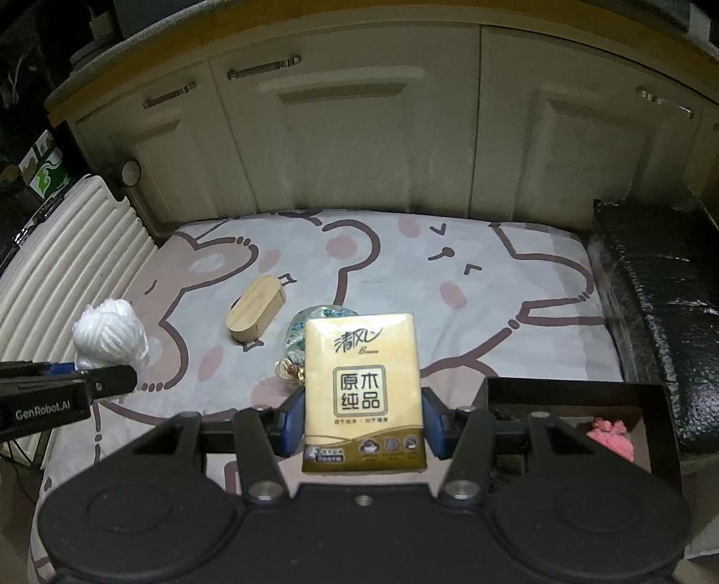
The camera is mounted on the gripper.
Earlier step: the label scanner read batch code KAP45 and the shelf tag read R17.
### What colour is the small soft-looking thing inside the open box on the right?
The small thing inside the open box is pink.

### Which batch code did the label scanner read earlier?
The label scanner read batch code KAP45.

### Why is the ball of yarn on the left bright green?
The ball of yarn on the left is white, not green.

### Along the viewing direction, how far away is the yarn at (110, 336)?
15.6 centimeters

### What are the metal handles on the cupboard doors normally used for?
Pulling the doors open

